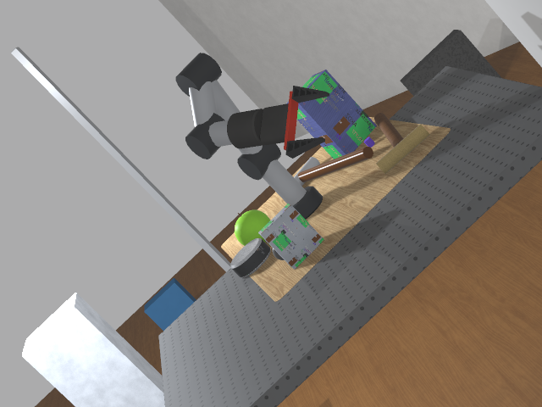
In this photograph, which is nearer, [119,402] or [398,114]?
[398,114]

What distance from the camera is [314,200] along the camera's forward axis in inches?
88.68

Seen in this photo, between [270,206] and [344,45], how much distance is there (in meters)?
3.772

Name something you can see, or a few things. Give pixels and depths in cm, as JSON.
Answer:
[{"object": "can", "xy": [250, 258], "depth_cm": 222.5}, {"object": "box", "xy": [291, 236], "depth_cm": 204.2}]

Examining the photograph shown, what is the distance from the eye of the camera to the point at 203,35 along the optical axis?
7085 millimetres

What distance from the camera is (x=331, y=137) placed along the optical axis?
2.372 meters

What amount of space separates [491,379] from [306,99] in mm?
1329

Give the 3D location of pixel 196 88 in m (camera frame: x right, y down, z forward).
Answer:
(-0.141, -0.218, 2.132)

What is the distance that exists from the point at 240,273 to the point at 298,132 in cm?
503.0

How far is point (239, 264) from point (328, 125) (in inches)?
14.45

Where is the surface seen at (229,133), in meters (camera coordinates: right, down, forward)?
(-0.076, -0.128, 2.064)

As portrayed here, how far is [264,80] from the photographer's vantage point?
7026 millimetres

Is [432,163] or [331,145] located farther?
[331,145]

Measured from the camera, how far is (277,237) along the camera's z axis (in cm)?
203.7

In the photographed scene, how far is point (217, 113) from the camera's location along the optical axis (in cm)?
214.4

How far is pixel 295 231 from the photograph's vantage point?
2.043 m

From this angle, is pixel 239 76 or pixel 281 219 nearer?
pixel 281 219

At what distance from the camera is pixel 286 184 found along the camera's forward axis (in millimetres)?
2250
